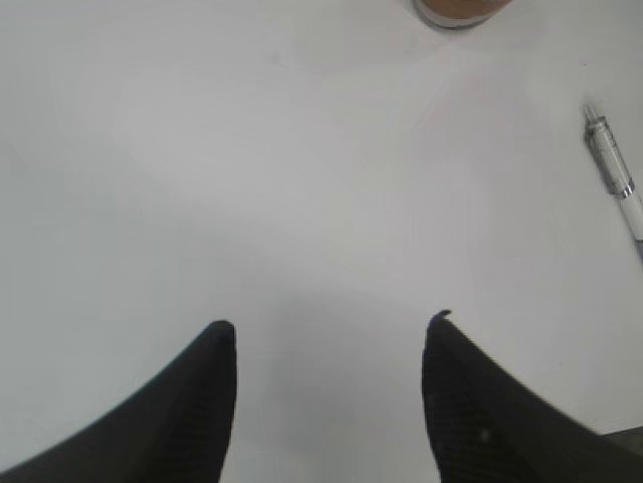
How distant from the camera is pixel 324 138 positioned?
298 millimetres

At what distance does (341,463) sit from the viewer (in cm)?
30.6

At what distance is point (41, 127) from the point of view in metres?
0.28

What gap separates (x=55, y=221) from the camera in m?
0.28

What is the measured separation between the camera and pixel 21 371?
0.28 meters

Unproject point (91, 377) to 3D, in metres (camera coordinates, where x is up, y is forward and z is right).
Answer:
(-0.087, 0.284, -0.131)

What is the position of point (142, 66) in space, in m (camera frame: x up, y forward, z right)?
(0.089, 0.281, -0.102)

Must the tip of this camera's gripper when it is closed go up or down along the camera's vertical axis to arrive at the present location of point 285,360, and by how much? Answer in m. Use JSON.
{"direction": "down", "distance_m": 0.050}

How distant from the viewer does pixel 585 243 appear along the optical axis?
0.33 metres

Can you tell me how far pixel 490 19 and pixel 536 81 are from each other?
0.157 ft

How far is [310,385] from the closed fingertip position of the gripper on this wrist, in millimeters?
193

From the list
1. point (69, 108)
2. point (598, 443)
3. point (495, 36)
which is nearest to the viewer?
point (598, 443)

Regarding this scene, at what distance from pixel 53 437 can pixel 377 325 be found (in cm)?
19.6

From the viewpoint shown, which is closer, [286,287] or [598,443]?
[598,443]

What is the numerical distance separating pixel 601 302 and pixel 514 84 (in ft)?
0.50

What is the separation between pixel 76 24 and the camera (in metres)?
0.28

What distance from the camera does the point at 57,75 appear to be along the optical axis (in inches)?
10.84

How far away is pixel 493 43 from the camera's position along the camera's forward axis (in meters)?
0.31

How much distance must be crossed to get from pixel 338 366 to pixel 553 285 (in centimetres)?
14.9

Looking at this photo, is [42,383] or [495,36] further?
[495,36]

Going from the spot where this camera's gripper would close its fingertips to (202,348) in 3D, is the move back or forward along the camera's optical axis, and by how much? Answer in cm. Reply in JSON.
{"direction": "back", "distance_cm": 1.9}

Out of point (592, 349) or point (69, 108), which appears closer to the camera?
point (69, 108)

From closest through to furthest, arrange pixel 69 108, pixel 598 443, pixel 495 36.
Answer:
1. pixel 598 443
2. pixel 69 108
3. pixel 495 36

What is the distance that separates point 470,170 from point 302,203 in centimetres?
10.8

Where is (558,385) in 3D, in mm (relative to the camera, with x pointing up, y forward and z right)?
(-105, 325, 154)

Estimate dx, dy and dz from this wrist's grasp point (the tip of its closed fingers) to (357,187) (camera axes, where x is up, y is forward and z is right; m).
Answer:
(0.054, 0.181, 0.019)

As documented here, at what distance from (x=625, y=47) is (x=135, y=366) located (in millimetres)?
364
